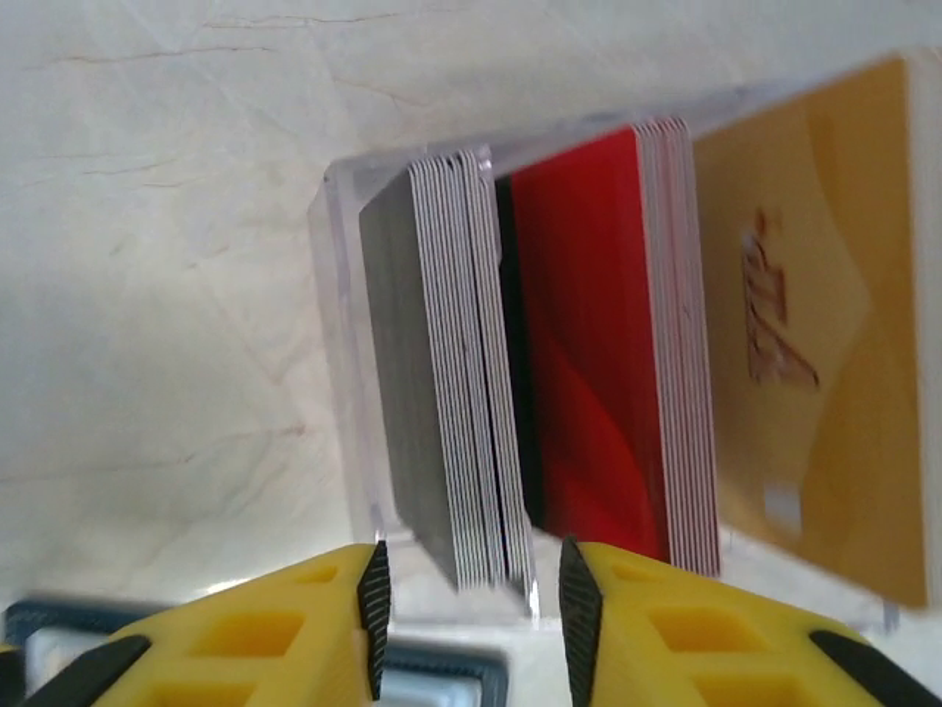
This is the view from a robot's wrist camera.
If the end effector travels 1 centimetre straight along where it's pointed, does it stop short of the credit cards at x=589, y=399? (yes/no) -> Yes
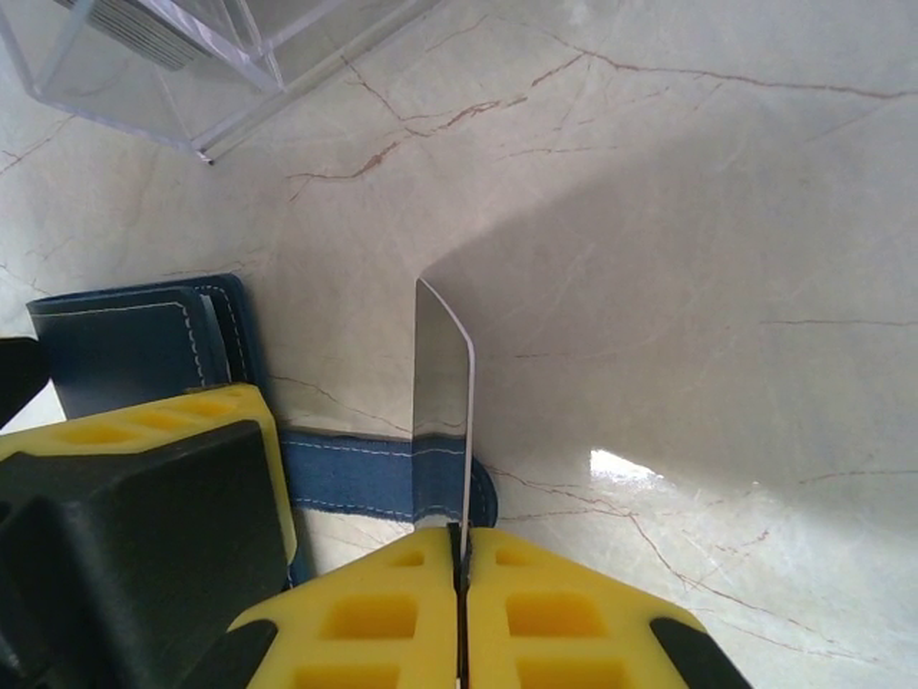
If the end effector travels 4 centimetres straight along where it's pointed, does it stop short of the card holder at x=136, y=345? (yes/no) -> Yes
